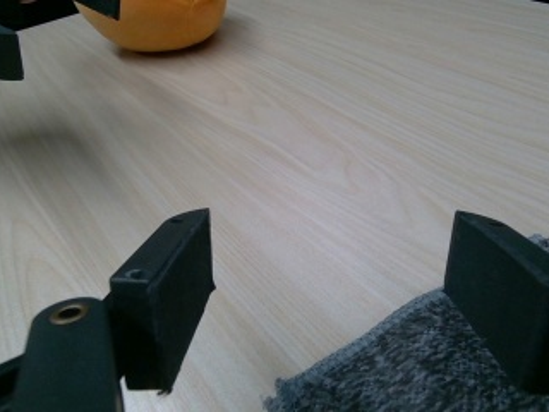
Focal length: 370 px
Determine whether the cloth at (x=410, y=364) or the surface at (x=225, y=282) is closer to the camera.
=> The cloth at (x=410, y=364).
Which sits further from the lens, the surface at (x=417, y=321) or the surface at (x=203, y=31)?
=> The surface at (x=203, y=31).
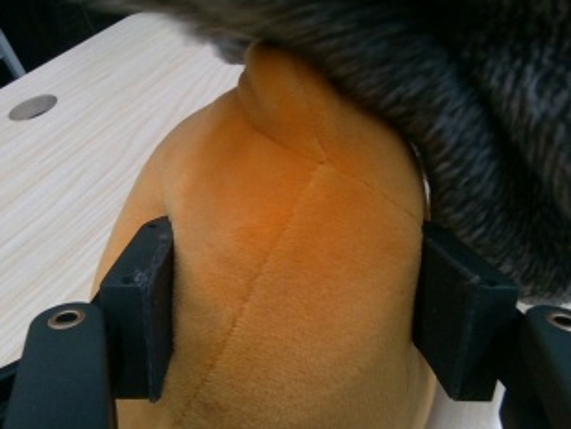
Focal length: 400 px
Determine whether the surface at (x=50, y=34) or the surface at (x=111, y=287) is closer to the camera.
=> The surface at (x=111, y=287).
Which sits further from the lens, the surface at (x=43, y=161) or the orange plush toy at (x=278, y=272)?
=> The surface at (x=43, y=161).
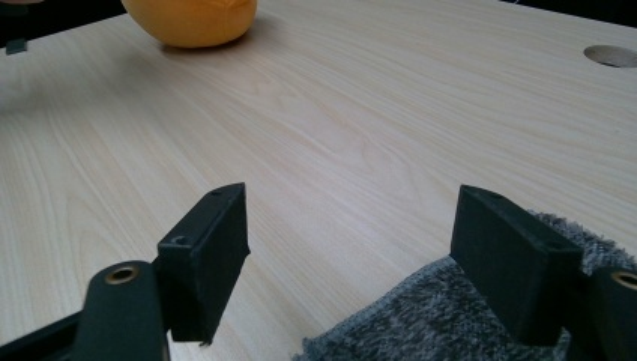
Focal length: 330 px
Determine whether the toy at (x=191, y=18) or the cloth at (x=421, y=322) is closer to the camera.
=> The cloth.
Which sits further from the lens, the surface at (x=194, y=239) or the surface at (x=361, y=103)?
=> The surface at (x=361, y=103).
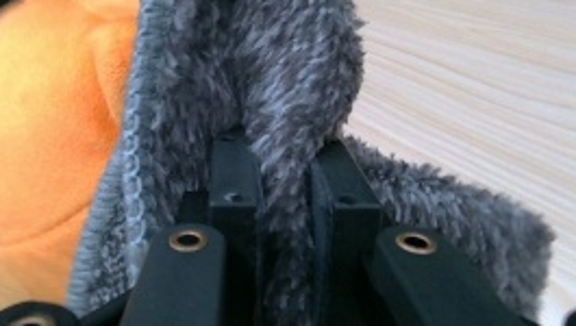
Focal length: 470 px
Determine whether the surface at (x=38, y=237) or the grey fuzzy cloth at (x=255, y=33) is closer to the camera.
=> The grey fuzzy cloth at (x=255, y=33).
Which sits further from the lens, the orange plush ball at (x=35, y=140) or the surface at (x=464, y=7)?
=> The surface at (x=464, y=7).
